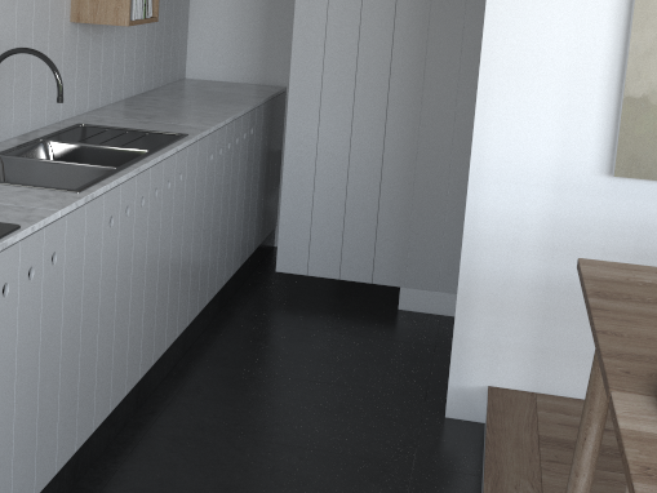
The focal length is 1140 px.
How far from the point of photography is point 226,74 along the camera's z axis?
6142 mm

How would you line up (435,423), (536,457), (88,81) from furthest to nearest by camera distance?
(88,81) → (435,423) → (536,457)

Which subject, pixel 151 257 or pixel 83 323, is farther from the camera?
pixel 151 257

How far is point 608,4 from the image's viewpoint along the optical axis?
12.4 ft

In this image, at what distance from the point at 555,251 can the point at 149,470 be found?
1.55 meters

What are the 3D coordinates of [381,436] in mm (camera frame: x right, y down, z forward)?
(177, 641, 3988)

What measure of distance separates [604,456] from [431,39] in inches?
84.4

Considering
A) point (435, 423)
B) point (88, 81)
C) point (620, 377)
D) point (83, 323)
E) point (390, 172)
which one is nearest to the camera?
point (620, 377)

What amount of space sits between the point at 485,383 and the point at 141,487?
133cm

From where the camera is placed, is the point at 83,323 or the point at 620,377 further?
the point at 83,323

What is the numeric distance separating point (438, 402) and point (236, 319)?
1.11 metres

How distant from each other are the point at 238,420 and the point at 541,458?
40.7 inches

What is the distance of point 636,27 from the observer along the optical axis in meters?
3.74

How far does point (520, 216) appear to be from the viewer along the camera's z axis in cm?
400

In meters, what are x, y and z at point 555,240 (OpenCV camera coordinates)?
(0.77, -0.03, 4.00)

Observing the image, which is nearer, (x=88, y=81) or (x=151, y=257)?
(x=151, y=257)

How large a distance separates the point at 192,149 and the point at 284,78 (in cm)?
191

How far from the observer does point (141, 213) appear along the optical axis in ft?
12.2

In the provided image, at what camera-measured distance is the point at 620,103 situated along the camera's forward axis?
3862 mm

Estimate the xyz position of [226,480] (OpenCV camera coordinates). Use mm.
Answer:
(-313, 713, 3559)

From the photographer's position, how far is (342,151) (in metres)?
5.27

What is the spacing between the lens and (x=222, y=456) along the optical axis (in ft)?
12.2

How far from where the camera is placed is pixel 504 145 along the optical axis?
3.95 metres
